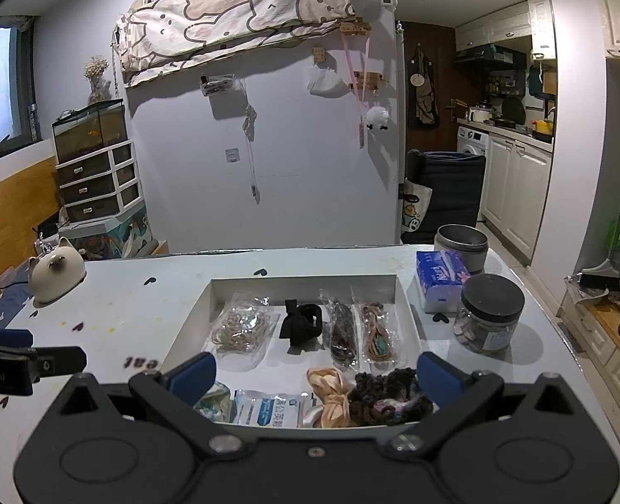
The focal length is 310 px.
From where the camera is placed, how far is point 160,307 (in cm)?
53.9

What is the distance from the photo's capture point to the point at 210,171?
1244mm

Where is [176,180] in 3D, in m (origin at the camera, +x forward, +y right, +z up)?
(1.265, -0.593, 0.325)

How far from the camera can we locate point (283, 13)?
0.892m

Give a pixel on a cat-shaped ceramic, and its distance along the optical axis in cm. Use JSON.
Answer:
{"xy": [56, 272], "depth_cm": 57.6}

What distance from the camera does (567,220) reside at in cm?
129.2

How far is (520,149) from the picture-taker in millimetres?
1730

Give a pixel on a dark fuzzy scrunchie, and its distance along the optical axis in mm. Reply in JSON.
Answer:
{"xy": [385, 397], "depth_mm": 290}

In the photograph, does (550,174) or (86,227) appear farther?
(550,174)

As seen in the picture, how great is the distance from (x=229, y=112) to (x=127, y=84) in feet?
1.624

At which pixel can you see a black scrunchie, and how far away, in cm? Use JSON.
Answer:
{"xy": [302, 322], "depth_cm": 42.6}

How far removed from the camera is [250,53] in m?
1.001

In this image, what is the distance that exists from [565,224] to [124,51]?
233.2 cm

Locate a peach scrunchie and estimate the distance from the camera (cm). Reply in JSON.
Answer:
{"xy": [329, 395], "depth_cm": 31.8}

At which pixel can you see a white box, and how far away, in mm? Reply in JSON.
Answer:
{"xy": [304, 283], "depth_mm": 506}

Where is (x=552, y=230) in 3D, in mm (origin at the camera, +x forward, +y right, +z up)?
(1454, 1457, 166)

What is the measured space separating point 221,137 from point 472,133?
2.332 metres

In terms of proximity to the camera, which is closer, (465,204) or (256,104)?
(256,104)

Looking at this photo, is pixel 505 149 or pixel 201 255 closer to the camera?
pixel 201 255

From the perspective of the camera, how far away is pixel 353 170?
1211mm

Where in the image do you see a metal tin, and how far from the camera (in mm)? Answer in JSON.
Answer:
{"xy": [460, 245], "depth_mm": 536}

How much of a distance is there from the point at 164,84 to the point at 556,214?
83.64 inches

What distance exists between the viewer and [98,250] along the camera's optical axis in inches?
41.99
